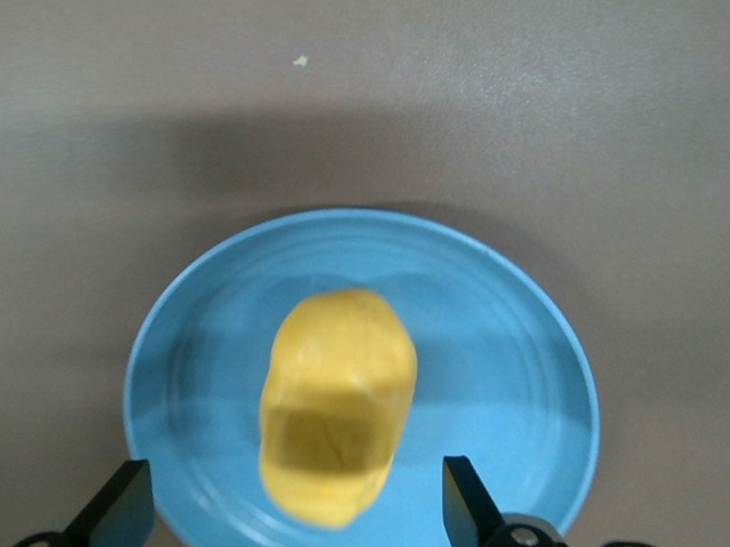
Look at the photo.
[request] How long is a straight line from the fingertips to the plate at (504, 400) (centimeters)? Round it.
[reply] 10 cm.
[request] Give me the range from the camera to the yellow potato. In centimeters, please. Round it.
[reply] 17 cm.
[request] Is the yellow potato on the left or right of the gripper as seen in the photo?
[reply] Right.
